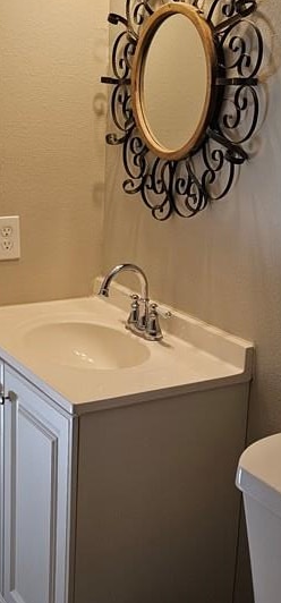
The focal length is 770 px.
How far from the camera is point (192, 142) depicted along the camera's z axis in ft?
5.95

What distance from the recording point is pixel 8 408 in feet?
5.99

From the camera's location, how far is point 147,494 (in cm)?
166

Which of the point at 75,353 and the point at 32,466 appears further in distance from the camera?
the point at 75,353

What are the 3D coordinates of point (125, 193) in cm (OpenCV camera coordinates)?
(-4, -31, 218)

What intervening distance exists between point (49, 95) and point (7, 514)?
1.11 meters

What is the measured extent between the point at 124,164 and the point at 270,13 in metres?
0.70

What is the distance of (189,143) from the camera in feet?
5.99

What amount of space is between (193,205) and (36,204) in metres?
0.51

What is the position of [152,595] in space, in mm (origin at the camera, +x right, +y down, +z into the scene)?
(27, 661, 1736)

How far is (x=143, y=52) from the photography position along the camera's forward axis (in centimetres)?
199

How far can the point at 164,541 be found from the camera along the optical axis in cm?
172

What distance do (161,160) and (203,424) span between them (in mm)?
700

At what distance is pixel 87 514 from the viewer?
159 centimetres

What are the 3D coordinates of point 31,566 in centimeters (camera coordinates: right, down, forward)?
(-25, 61, 178)

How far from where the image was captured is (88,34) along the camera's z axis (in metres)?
2.16

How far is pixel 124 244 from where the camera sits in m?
2.21

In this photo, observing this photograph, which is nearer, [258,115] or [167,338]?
[258,115]

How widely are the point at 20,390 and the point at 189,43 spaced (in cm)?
90

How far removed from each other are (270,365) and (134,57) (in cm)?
90

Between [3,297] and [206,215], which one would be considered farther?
[3,297]
